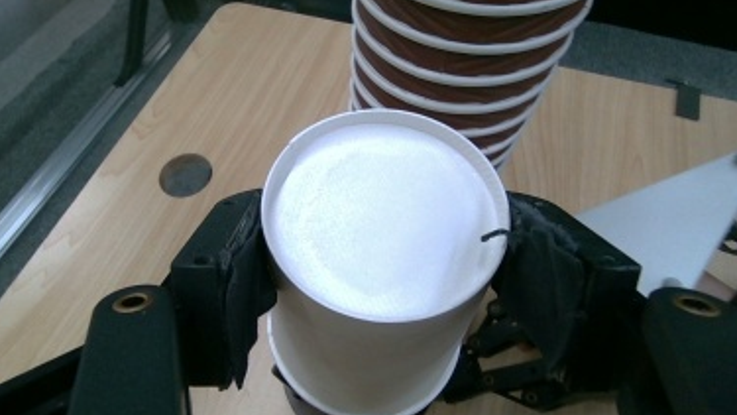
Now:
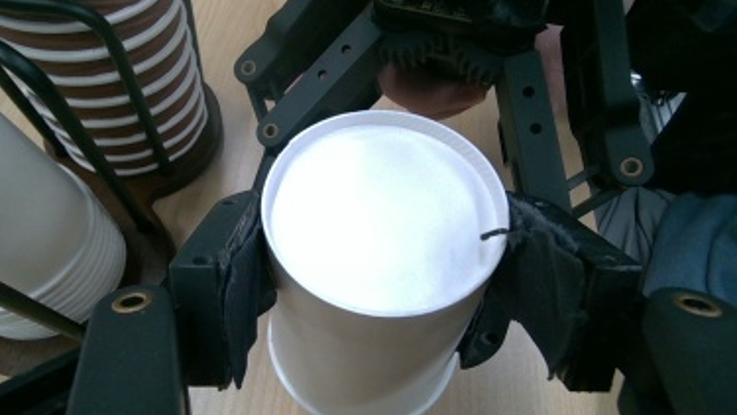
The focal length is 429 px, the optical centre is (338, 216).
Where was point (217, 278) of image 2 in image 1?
on the gripper
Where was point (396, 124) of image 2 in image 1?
moved
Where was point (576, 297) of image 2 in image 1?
on the gripper
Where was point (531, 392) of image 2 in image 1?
out of view
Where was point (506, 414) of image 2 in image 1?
out of view
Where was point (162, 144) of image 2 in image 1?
hidden
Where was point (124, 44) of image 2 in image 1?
hidden
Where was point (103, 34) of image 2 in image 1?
hidden
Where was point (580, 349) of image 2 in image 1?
on the gripper
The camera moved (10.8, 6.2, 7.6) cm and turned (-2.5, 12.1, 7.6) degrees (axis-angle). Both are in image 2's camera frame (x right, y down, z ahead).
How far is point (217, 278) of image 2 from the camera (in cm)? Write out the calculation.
Same point in image 1: it moves with the camera, so can't triangulate
Depth ≈ 7.2 cm
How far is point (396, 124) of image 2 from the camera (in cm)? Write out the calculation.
Same point in image 1: it moved, so can't triangulate
Depth ≈ 10.8 cm
